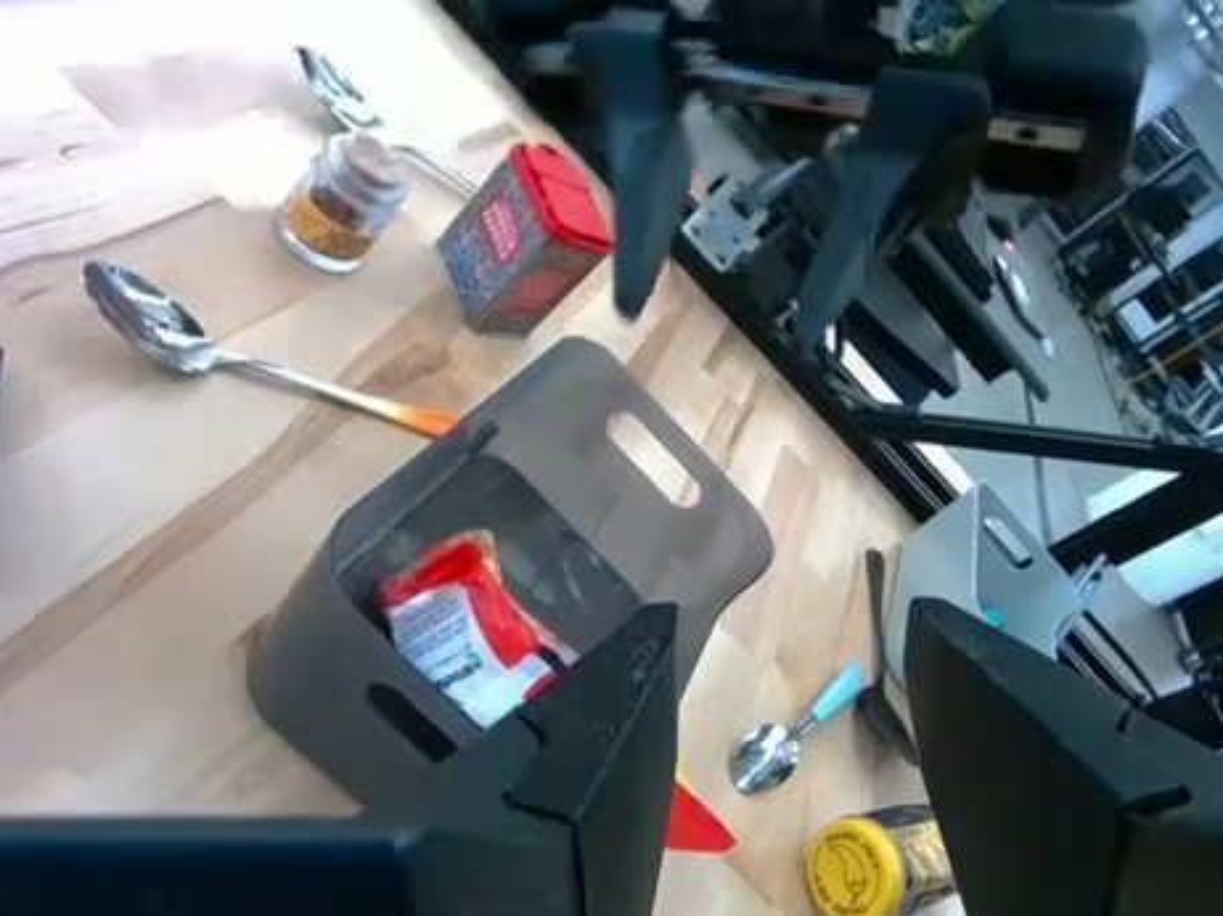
* **the small spice jar at <350, 194> longest dimension:** 0.065 m
* **sensor-to-grey bin at <528, 477> distance:** 0.429 m
* **the small spice jar at <350, 194> depth (from camera):** 0.380 m
